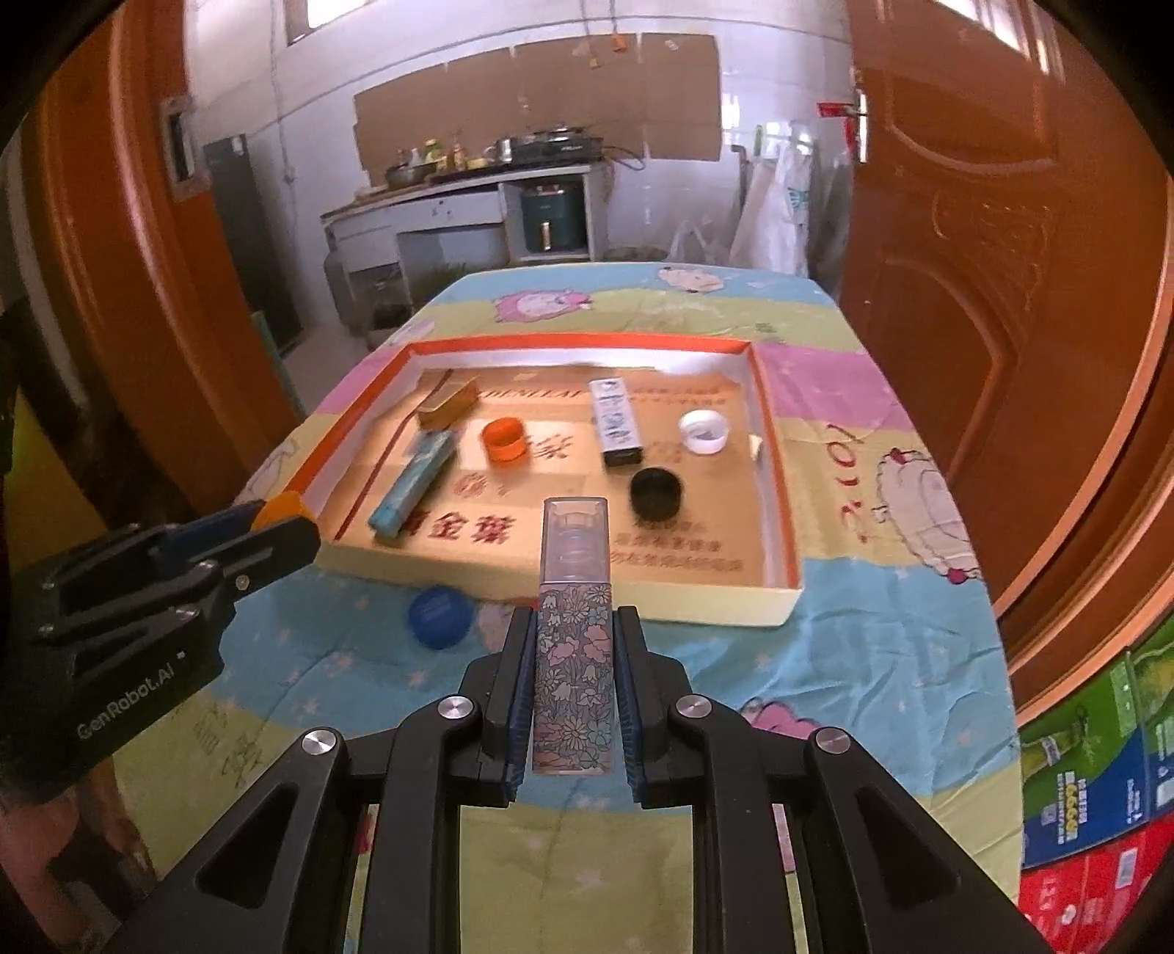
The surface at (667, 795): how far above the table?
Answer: 0.103 meters.
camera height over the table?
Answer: 0.188 meters.
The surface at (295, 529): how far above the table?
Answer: 0.092 meters.
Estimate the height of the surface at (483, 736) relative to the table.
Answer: 0.107 meters.
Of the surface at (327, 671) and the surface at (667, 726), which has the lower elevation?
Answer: The surface at (327, 671).
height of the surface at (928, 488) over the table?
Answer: 0.000 meters.
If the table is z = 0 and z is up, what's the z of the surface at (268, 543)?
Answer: 0.097 meters.
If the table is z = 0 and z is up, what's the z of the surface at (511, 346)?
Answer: 0.023 meters.
